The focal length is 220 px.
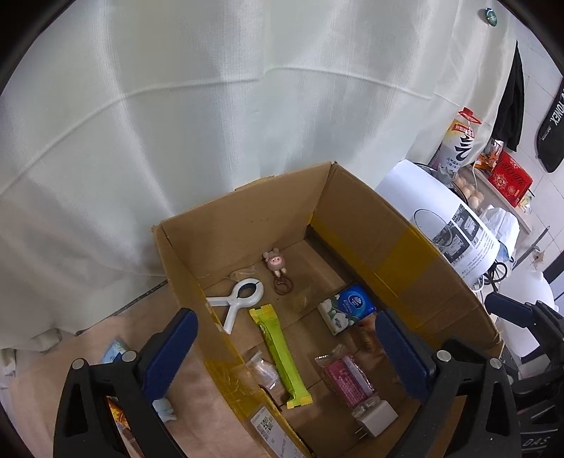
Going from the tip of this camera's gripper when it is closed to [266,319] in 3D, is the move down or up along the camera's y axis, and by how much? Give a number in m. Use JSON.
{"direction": "down", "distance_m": 0.063}

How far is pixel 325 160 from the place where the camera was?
28.9 centimetres

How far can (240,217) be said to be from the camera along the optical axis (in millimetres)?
248

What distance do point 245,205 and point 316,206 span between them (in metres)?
0.119

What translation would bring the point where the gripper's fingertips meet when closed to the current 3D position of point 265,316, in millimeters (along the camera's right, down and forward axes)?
(-22, 59, 145)

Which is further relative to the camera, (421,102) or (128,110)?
(421,102)

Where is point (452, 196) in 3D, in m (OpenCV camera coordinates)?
(0.333, -0.096, 0.319)

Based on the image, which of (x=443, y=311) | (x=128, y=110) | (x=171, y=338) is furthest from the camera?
(x=443, y=311)

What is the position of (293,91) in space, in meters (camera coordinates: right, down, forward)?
(0.012, -0.163, 0.187)

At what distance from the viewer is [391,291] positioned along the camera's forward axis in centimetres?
26.0

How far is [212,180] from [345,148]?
19.0 centimetres

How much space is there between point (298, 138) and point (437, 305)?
10.42 inches

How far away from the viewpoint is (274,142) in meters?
0.235

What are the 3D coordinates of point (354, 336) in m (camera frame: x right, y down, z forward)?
(0.098, 0.124, 0.265)

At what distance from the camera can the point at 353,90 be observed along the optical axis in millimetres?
208

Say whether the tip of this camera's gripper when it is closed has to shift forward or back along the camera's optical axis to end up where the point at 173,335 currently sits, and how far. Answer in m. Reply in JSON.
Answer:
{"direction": "back", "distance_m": 0.052}

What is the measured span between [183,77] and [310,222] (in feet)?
0.894

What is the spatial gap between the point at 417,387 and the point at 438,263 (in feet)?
0.583

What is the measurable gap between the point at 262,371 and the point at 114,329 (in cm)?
22.6

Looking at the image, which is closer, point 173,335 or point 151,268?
point 173,335

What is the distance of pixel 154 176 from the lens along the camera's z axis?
207mm

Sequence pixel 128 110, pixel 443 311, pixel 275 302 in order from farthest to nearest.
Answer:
pixel 275 302 → pixel 443 311 → pixel 128 110

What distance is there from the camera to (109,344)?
21.5cm

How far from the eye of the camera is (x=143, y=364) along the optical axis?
0.193 ft

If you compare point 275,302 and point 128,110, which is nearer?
point 128,110

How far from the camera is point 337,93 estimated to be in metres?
0.207

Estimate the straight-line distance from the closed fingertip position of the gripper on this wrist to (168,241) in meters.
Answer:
0.150
